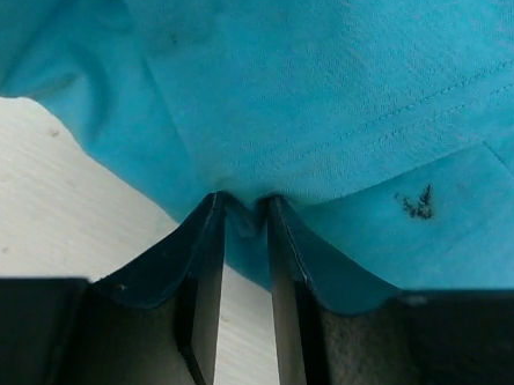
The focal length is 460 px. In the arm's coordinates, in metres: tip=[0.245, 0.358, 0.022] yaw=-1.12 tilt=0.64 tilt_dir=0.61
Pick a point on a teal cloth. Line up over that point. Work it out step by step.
Teal cloth: at (369, 43)
Where the gripper would land: (245, 203)
Error right in the image ≈ 0.037 m
Error up in the image ≈ 0.052 m
Image right, in the arm's axes = (cos(yaw), sin(yaw)) = (cos(-1.12), sin(-1.12)) = (0.436, -0.900)
Image up, in the arm's axes = (-sin(yaw), cos(yaw)) = (0.900, 0.436)
Move = error right · image right + error up · image up = 0.037 · (0.436, -0.900) + 0.052 · (0.900, 0.436) = (0.063, -0.011) m
New position = tip + move = (0.245, 0.358) + (0.063, -0.011) = (0.308, 0.347) m
Distance to move = √(0.063² + (-0.011)²) = 0.064 m
Lined up before the move (within 0.02 m)? 0.064 ≥ 0.02, so no
